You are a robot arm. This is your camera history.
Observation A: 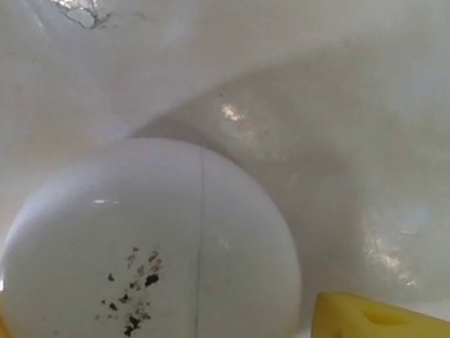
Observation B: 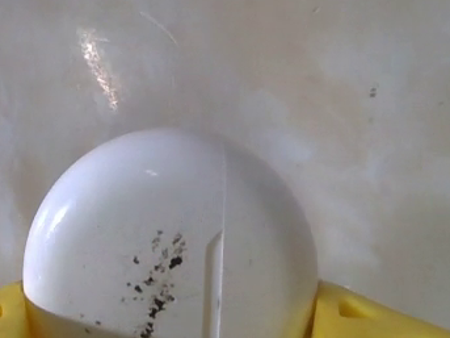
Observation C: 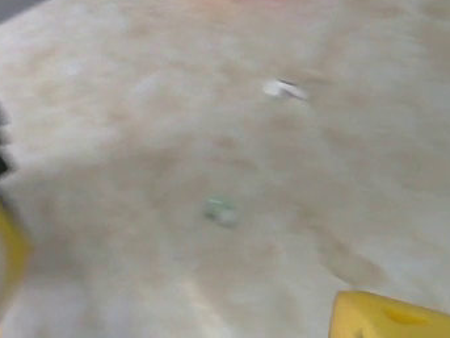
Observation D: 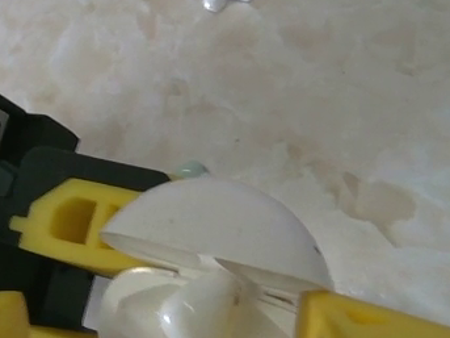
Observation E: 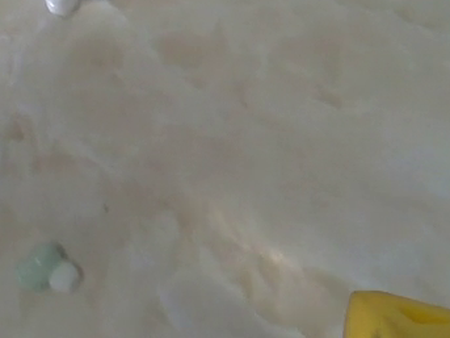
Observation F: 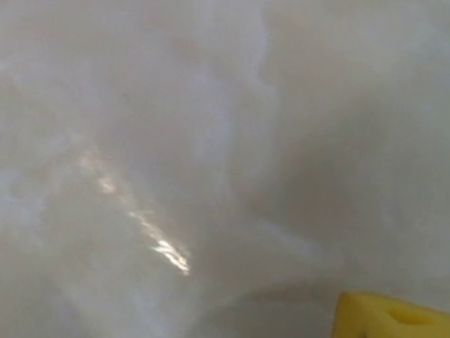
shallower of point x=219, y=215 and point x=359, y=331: point x=359, y=331
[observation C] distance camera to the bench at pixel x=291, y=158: 42.6 centimetres
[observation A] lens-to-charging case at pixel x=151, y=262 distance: 8.0 centimetres
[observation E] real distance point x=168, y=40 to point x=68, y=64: 5.1 centimetres
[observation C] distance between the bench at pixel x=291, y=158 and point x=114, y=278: 16.8 centimetres
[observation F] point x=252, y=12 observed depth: 12.2 centimetres
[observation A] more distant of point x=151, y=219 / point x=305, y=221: point x=305, y=221
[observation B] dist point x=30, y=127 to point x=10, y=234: 2.6 centimetres
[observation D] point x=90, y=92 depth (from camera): 38.0 centimetres
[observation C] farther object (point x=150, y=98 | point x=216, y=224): point x=150, y=98
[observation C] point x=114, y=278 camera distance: 39.1 centimetres
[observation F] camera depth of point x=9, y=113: 12.0 centimetres
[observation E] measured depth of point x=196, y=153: 21.8 centimetres
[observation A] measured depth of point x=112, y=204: 7.8 centimetres
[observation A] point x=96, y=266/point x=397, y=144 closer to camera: point x=96, y=266
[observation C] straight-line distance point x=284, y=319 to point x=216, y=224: 8.7 centimetres
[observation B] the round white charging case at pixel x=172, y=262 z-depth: 7.9 centimetres
